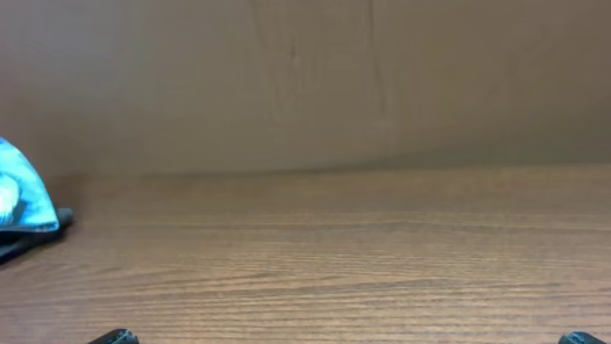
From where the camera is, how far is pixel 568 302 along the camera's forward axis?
32.9 centimetres

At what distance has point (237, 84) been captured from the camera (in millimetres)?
624

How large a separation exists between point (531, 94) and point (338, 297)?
1.154 feet

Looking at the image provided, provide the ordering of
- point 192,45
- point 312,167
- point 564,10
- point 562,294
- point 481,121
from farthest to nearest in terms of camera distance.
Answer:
point 312,167, point 192,45, point 481,121, point 564,10, point 562,294

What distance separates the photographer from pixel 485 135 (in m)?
0.570

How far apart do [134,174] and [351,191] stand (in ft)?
1.306

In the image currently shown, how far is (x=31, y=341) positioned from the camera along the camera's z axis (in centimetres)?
41.5

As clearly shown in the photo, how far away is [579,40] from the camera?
0.479 metres

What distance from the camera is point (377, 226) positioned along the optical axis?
49.2 centimetres

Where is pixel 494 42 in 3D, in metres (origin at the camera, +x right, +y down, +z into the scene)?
(0.222, -0.152, 0.505)

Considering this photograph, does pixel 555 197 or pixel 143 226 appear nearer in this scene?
pixel 555 197

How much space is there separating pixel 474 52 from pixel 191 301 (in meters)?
0.419

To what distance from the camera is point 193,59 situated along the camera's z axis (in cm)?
62.0

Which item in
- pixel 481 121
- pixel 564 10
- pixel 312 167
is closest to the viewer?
pixel 564 10

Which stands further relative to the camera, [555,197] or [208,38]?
[208,38]

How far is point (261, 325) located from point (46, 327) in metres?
0.213

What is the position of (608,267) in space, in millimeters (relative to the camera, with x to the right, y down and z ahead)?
(266, 83, 358)

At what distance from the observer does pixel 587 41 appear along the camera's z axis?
0.477 m

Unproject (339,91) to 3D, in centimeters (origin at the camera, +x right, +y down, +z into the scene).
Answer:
(4.7, -10.6, 59.1)

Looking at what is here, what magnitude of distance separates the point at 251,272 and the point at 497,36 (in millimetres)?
384

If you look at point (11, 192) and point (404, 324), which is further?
point (11, 192)

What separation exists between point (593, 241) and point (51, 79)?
753 mm

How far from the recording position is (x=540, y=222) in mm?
441
